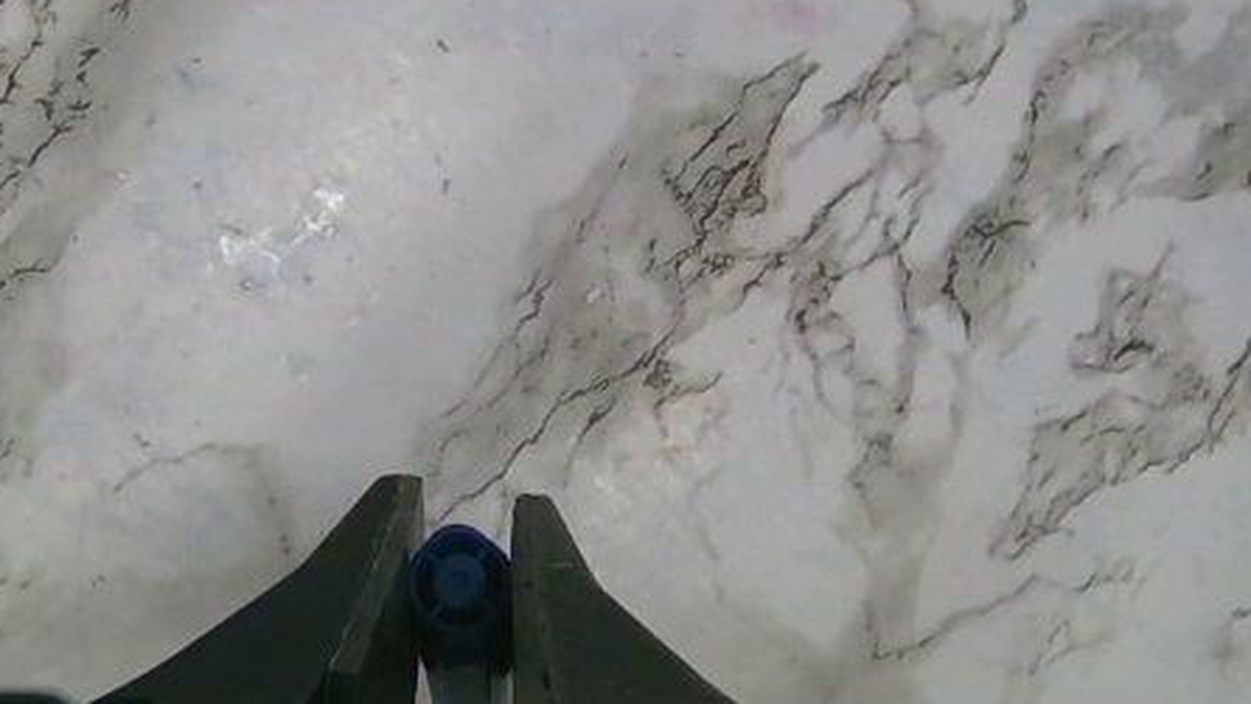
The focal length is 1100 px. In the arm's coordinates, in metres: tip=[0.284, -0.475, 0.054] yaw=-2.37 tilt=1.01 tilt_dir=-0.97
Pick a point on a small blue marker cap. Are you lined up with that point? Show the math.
Small blue marker cap: pixel (455, 596)
Where the gripper would land if lowered vertically: (457, 521)
Error right in the picture: about -0.006 m
Error up in the picture: about -0.009 m
Picture right, in the arm's axes = (cos(yaw), sin(yaw)) = (cos(-2.37), sin(-2.37)) = (-0.717, -0.697)
Picture up, in the arm's axes = (-sin(yaw), cos(yaw)) = (0.697, -0.717)
Move = error right * picture right + error up * picture up = -0.006 * (-0.717, -0.697) + (-0.009) * (0.697, -0.717) = (-0.002, 0.011) m
Goal = tip + move = (0.284, -0.475) + (-0.002, 0.011) = (0.282, -0.464) m
Distance to move = sqrt((-0.002)^2 + 0.011^2) = 0.011 m
Lined up (within 0.02 m)? 0.011 < 0.02, so yes
